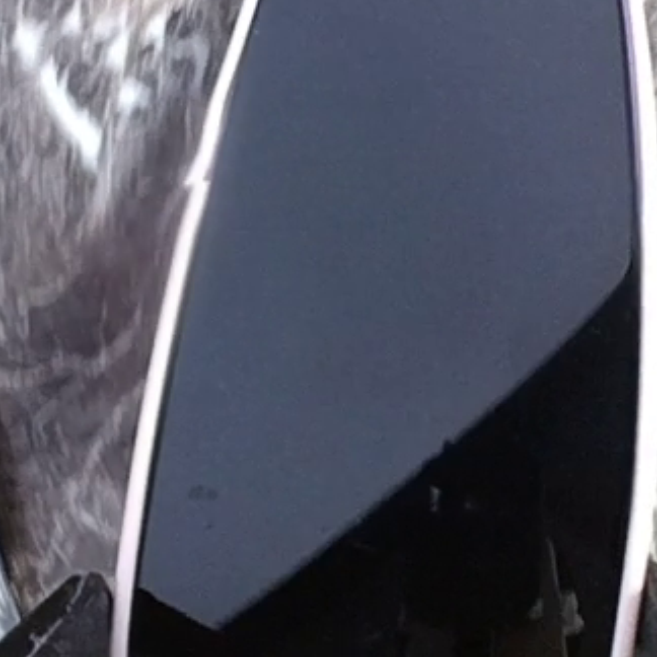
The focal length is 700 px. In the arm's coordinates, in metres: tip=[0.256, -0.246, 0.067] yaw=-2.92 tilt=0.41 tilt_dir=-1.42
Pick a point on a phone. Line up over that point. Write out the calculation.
Phone: pixel (390, 495)
Where the gripper would land: (365, 611)
Gap right in the image ≈ 0.004 m
Gap up in the image ≈ 0.021 m
Image right, in the arm's axes = (cos(yaw), sin(yaw)) = (cos(-2.92), sin(-2.92)) = (-0.976, -0.220)
Image up, in the arm's axes = (-sin(yaw), cos(yaw)) = (0.220, -0.976)
Move = gap right * image right + gap up * image up = 0.004 * (-0.976, -0.220) + 0.021 * (0.220, -0.976) = (0.001, -0.021) m
New position = tip + move = (0.256, -0.246) + (0.001, -0.021) = (0.257, -0.267) m
Distance to move = sqrt(0.001^2 + (-0.021)^2) = 0.021 m
Lined up already (within 0.02 m)? 0.021 >= 0.02, so no
